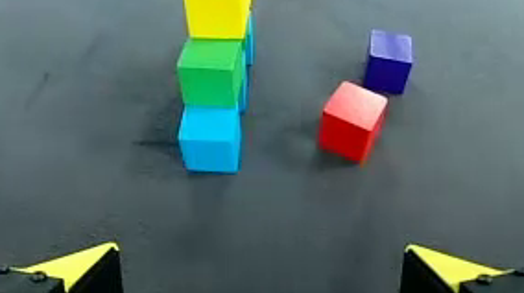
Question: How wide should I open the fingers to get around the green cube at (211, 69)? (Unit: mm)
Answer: About 34mm across.

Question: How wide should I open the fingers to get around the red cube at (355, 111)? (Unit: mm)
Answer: About 33mm across.

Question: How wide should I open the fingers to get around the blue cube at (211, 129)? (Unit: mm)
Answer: About 32mm across.

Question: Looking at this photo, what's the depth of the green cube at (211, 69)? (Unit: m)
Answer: 0.197m.

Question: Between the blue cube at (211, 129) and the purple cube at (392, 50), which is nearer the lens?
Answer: The nearer one is the blue cube.

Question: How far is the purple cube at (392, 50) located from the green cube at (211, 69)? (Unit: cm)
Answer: Somewhere around 12.8cm.

